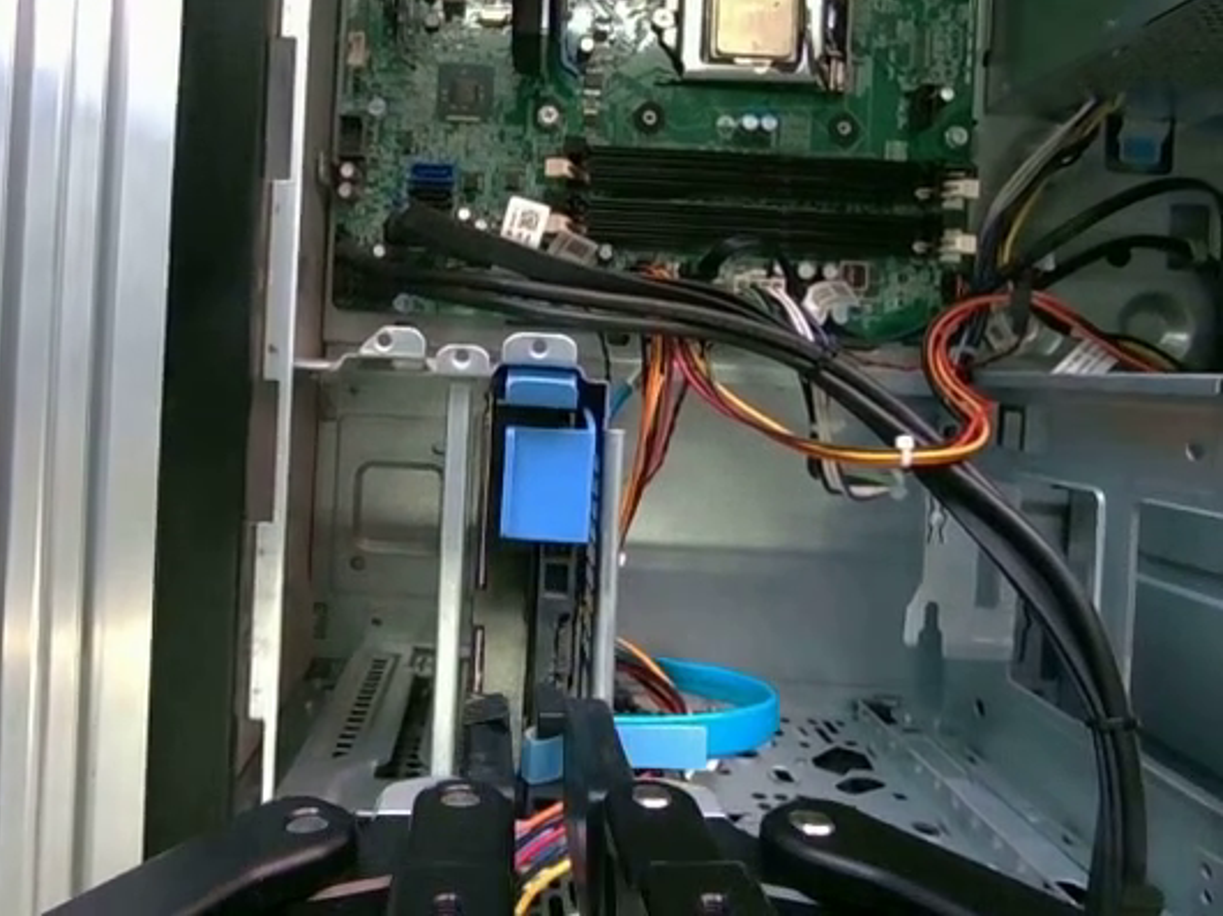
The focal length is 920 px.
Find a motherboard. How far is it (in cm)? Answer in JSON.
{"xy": [647, 33], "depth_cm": 35.1}
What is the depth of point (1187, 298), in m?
0.355
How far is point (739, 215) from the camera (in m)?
0.345
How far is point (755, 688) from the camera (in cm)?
22.6
